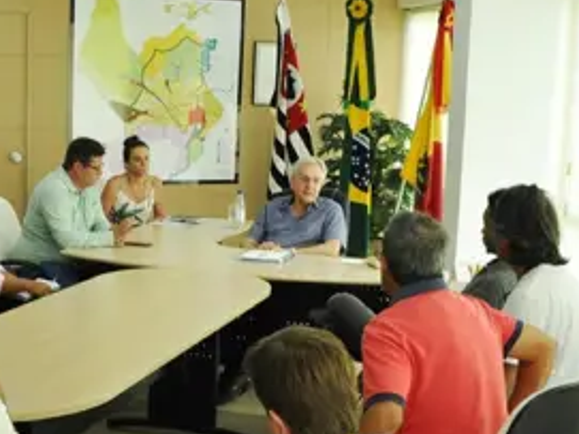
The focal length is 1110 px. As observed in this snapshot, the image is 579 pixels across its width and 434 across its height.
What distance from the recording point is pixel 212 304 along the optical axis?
14.1 feet

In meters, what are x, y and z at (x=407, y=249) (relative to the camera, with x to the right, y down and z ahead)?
(0.29, 0.08, 2.87)

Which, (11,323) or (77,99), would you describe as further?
(77,99)

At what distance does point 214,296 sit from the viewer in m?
4.49

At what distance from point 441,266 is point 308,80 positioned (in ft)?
19.4

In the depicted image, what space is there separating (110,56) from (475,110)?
2806 millimetres

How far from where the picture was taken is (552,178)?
23.4 feet

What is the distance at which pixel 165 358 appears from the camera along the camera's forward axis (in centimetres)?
341

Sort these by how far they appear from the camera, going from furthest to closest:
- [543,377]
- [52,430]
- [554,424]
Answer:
[52,430]
[543,377]
[554,424]

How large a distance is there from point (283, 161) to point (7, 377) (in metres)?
4.56

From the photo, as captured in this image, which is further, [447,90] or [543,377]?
[447,90]

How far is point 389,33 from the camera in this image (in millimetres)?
8969

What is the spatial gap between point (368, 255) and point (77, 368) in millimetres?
3191

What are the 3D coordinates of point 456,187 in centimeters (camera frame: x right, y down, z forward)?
(99, -17, 690)

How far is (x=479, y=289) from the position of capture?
3489 millimetres

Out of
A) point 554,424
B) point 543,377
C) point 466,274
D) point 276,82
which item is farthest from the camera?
point 276,82

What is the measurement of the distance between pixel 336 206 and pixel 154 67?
9.40 feet

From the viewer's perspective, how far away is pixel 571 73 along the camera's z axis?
6990mm

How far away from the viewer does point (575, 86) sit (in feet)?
22.6

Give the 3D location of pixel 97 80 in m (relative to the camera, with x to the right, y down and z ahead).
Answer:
(-1.42, -1.01, 8.16)

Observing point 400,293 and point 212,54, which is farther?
point 212,54

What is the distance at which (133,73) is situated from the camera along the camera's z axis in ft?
27.2

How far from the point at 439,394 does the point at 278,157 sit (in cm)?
483
